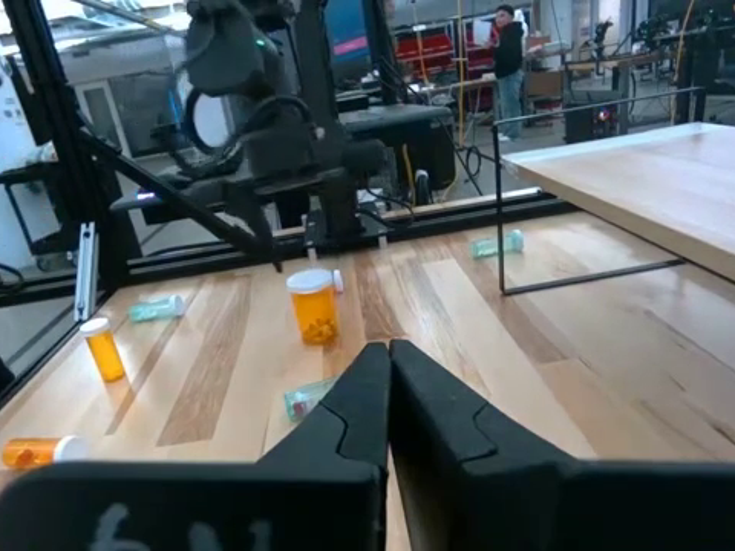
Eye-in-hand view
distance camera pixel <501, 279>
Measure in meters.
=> 0.562 meters
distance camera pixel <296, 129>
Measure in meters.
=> 0.421 meters
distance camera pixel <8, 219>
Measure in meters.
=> 3.626 meters
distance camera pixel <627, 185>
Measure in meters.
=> 0.350 meters
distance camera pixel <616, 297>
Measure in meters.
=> 0.508 meters
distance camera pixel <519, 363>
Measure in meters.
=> 0.426 meters
